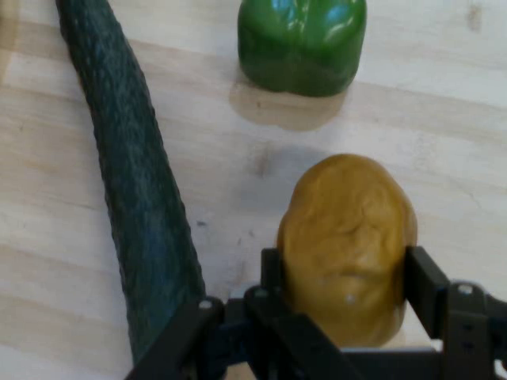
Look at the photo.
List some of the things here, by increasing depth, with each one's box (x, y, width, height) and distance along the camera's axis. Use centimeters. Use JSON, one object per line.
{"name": "dark green cucumber", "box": [56, 0, 149, 363], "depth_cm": 22.0}
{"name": "green bell pepper", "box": [238, 0, 129, 97], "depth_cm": 22.3}

